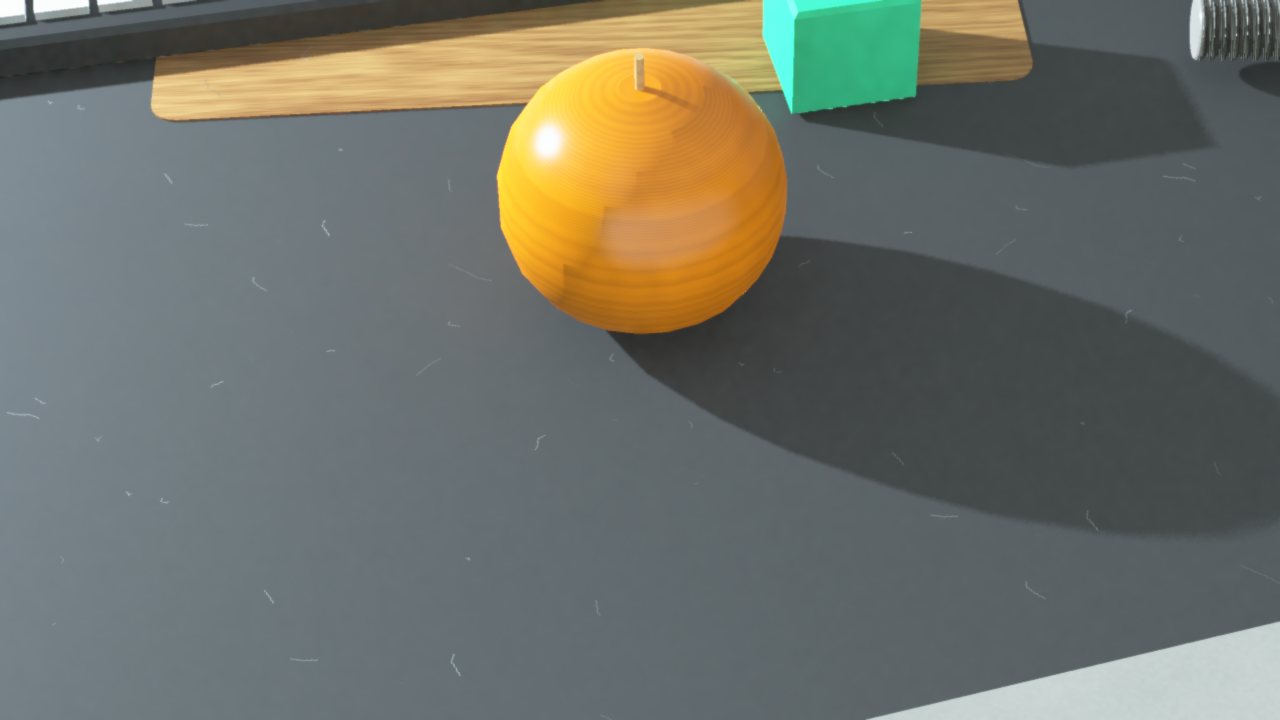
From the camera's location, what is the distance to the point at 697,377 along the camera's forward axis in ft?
2.43

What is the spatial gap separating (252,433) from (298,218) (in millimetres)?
85

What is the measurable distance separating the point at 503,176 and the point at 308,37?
0.14m

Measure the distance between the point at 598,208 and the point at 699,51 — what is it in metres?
0.15

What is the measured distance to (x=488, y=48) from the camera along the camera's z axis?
33.17 inches

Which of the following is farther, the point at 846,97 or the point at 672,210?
the point at 846,97

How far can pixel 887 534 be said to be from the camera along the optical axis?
70.1cm

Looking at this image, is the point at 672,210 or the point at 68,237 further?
the point at 68,237

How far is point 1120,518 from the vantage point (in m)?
0.70

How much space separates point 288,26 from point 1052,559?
298mm

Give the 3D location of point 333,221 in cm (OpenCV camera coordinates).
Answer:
(-8.7, -3.9, 78.9)

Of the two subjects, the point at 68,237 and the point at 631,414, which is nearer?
the point at 631,414

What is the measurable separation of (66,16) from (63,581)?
0.21m

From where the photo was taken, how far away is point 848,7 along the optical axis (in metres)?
0.79

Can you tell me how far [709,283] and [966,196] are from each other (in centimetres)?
10.8

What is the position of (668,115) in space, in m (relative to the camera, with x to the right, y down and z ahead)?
(0.007, -0.063, 0.711)

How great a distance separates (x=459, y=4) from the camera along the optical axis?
848 mm

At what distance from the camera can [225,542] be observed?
0.70 metres

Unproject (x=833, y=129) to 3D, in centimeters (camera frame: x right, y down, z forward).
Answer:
(5.7, -6.8, 81.4)

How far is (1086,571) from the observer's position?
69.1 cm

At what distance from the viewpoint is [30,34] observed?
2.724ft
